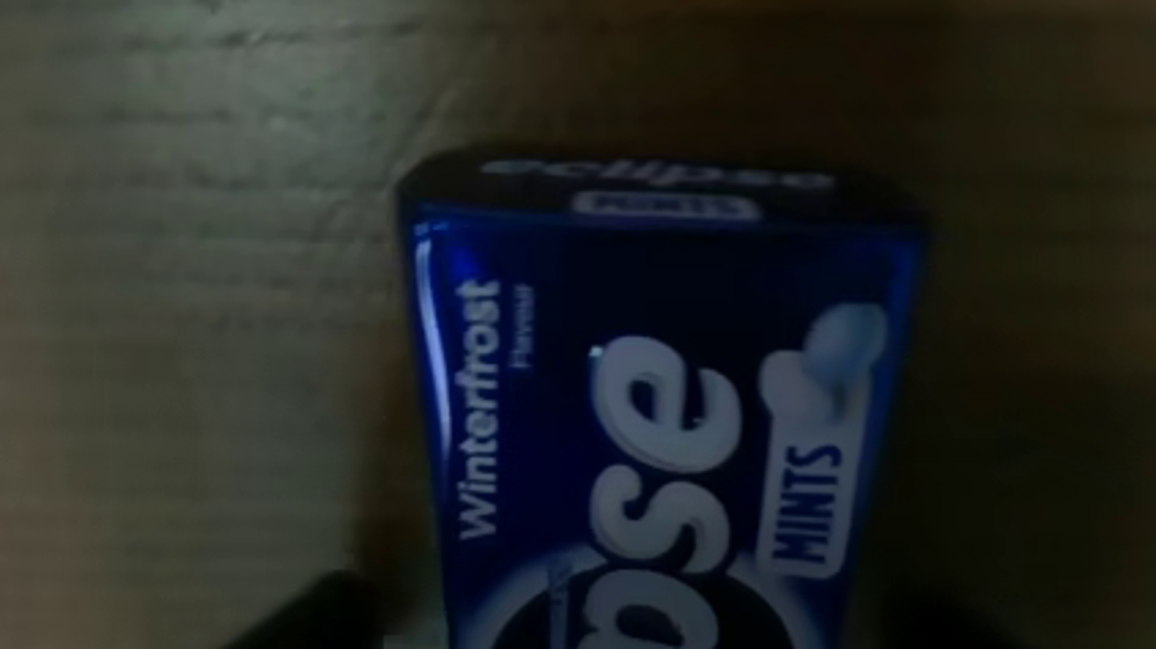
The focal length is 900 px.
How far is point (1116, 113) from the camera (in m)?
0.08
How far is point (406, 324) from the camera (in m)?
0.09
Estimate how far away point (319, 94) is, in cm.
8.1
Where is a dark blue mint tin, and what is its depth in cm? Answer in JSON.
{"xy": [661, 305], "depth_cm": 6.6}
